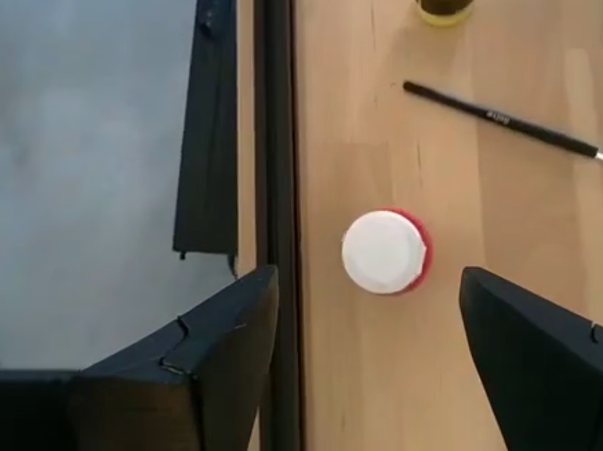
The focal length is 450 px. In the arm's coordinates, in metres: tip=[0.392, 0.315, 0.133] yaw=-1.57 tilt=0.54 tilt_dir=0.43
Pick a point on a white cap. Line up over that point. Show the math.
White cap: at (388, 250)
Spot straight below the gripper: (385, 281)
Error right in the picture: about 0.001 m
Error up in the picture: about 0.010 m
Picture right, in the arm's axes = (cos(yaw), sin(yaw)) = (cos(-1.57), sin(-1.57)) = (0.001, -1.000)
Picture up, in the arm's axes = (-sin(yaw), cos(yaw)) = (1.000, 0.001)
Move = error right * picture right + error up * picture up = 0.001 * (0.001, -1.000) + 0.010 * (1.000, 0.001) = (0.010, -0.001) m
Target = tip + move = (0.392, 0.315) + (0.010, -0.001) = (0.402, 0.314) m
Length of the move = sqrt(0.010^2 + (-0.001)^2) = 0.010 m
Lined up before the move (within 0.02 m)? 0.010 < 0.02, so yes
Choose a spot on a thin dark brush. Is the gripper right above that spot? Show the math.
Thin dark brush: at (530, 130)
Spot straight below the gripper: (385, 281)
Error right in the picture: about 0.066 m
Error up in the picture: about 0.075 m
Picture right, in the arm's axes = (cos(yaw), sin(yaw)) = (cos(-1.57), sin(-1.57)) = (0.001, -1.000)
Picture up, in the arm's axes = (-sin(yaw), cos(yaw)) = (1.000, 0.001)
Move = error right * picture right + error up * picture up = 0.066 * (0.001, -1.000) + 0.075 * (1.000, 0.001) = (0.075, -0.066) m
Target = tip + move = (0.392, 0.315) + (0.075, -0.066) = (0.467, 0.249) m
Length of the move = sqrt(0.075^2 + (-0.066)^2) = 0.100 m
Lined up (within 0.02 m)? 0.100 >= 0.02, so no
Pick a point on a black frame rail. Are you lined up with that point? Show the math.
Black frame rail: at (275, 108)
Spot straight below the gripper: (385, 281)
Error right in the picture: about -0.070 m
Error up in the picture: about 0.094 m
Picture right, in the arm's axes = (cos(yaw), sin(yaw)) = (cos(-1.57), sin(-1.57)) = (0.001, -1.000)
Picture up, in the arm's axes = (-sin(yaw), cos(yaw)) = (1.000, 0.001)
Move = error right * picture right + error up * picture up = -0.070 * (0.001, -1.000) + 0.094 * (1.000, 0.001) = (0.094, 0.070) m
Target = tip + move = (0.392, 0.315) + (0.094, 0.070) = (0.486, 0.385) m
Length of the move = sqrt(0.094^2 + 0.070^2) = 0.117 m
Lined up (within 0.02 m)? 0.117 >= 0.02, so no
